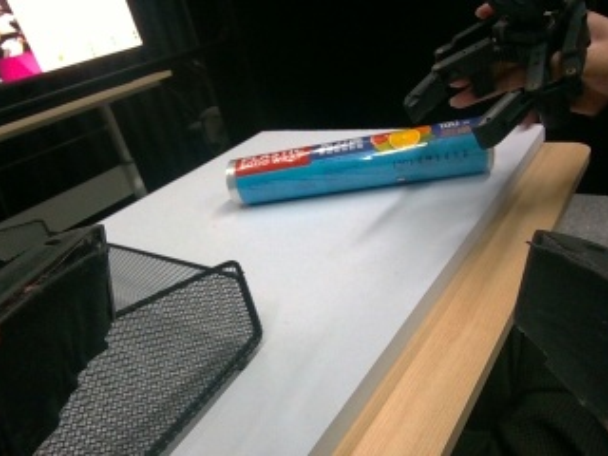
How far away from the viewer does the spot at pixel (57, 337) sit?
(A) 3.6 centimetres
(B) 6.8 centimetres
(B)
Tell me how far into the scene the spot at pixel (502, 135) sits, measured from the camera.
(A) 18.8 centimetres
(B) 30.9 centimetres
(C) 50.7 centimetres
(B)
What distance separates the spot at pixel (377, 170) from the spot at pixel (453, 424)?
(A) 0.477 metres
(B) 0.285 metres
(B)
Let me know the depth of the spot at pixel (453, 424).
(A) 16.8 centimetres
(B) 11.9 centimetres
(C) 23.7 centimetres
(C)
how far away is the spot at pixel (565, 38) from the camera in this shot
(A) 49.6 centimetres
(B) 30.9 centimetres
(B)
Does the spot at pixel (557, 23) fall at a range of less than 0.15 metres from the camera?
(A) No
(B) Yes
(A)
